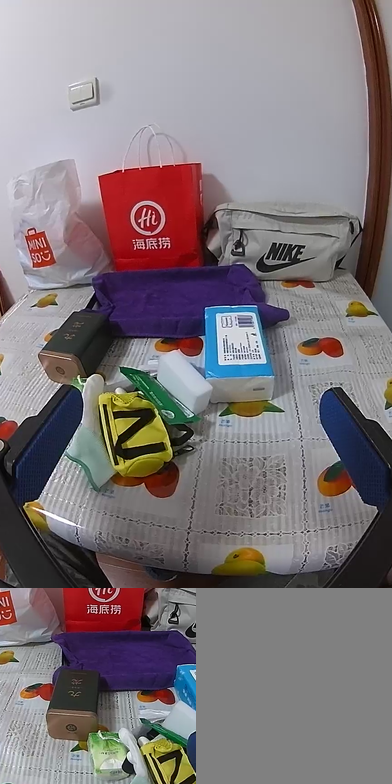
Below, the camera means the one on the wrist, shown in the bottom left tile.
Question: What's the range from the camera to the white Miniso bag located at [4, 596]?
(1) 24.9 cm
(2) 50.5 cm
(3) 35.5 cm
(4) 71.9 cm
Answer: (2)

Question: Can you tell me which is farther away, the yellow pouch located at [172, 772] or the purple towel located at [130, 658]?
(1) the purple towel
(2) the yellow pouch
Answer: (1)

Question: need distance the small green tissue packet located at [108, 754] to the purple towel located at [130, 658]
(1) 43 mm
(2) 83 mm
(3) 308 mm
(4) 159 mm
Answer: (3)

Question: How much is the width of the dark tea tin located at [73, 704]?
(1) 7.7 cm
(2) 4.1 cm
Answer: (1)

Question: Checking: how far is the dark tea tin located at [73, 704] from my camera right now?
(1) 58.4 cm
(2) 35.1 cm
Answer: (2)

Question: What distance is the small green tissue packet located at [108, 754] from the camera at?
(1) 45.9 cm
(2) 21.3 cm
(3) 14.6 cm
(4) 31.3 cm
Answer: (4)

